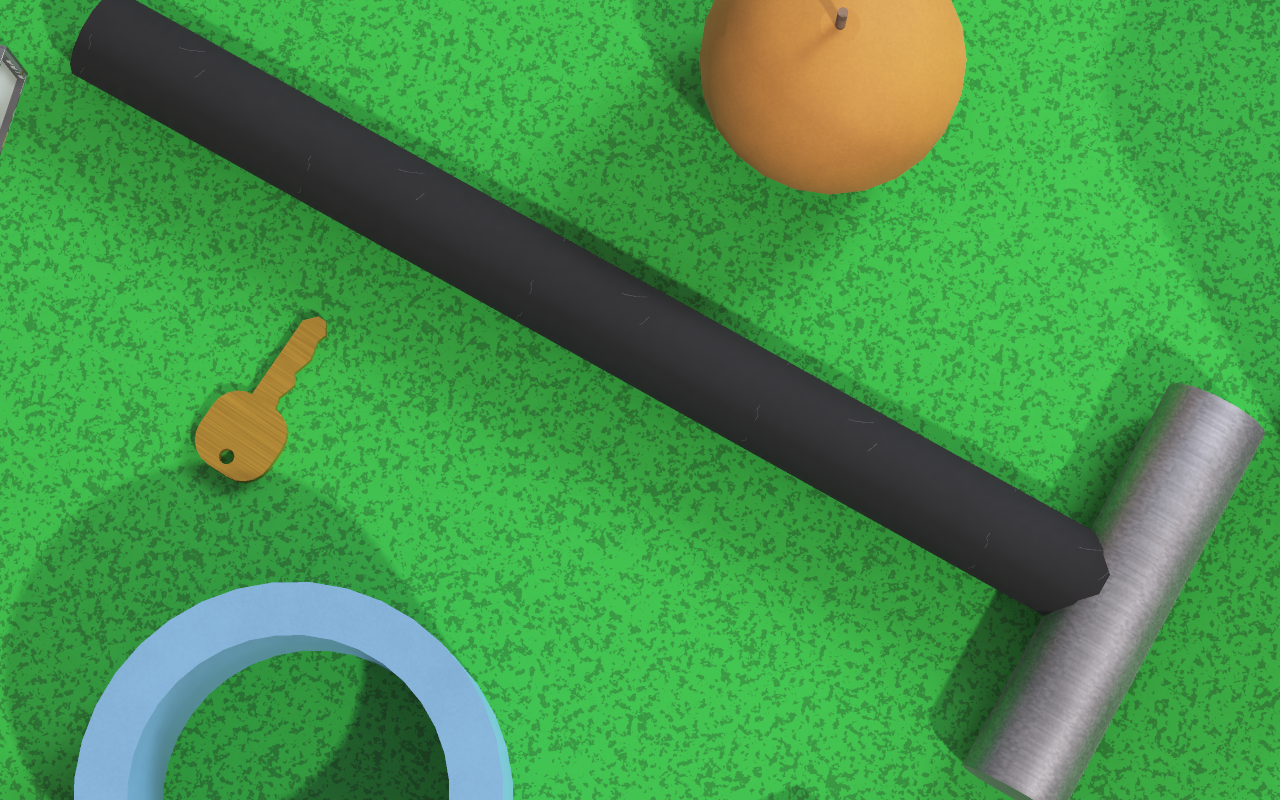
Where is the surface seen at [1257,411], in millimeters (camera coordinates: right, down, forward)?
(159, 3, 718)

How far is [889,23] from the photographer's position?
67.3cm

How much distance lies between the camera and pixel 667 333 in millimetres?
696

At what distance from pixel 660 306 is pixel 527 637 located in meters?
0.091

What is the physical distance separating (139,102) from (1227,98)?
28.3 centimetres

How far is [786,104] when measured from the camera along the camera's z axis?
67.5cm

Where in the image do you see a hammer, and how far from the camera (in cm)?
(745,392), 69.4 cm

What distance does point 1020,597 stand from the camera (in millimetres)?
694

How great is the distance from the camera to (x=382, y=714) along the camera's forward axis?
0.706m

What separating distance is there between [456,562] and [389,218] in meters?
0.089

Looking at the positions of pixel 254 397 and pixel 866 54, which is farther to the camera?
pixel 254 397

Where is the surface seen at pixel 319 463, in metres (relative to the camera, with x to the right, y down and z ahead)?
(-0.082, 0.016, 0.717)

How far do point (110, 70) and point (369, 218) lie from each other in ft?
0.253

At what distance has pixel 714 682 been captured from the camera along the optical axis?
70.7cm

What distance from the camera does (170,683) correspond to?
0.660 m

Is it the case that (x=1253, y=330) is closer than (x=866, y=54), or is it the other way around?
(x=866, y=54)

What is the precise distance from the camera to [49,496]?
716mm
